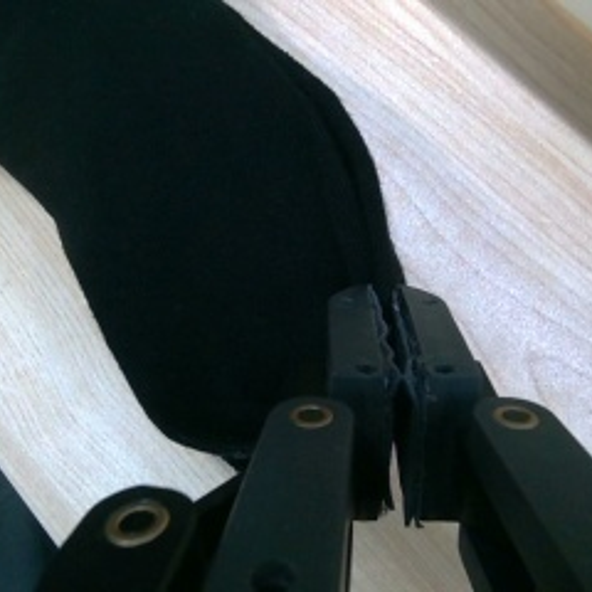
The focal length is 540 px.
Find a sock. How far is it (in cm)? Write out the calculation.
Pixel: (186, 186)
Opposite edges: (63, 240), (302, 70)
Apparent size = √((302 - 63)² + (240 - 70)²) = 293 px
Actual size ≈ 8.8 cm
Distance = focal length · actual size / apparent size = 540 · 8.8 / 293 = 16.2 cm
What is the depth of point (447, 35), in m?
0.16
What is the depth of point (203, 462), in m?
0.14
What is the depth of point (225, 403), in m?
0.14
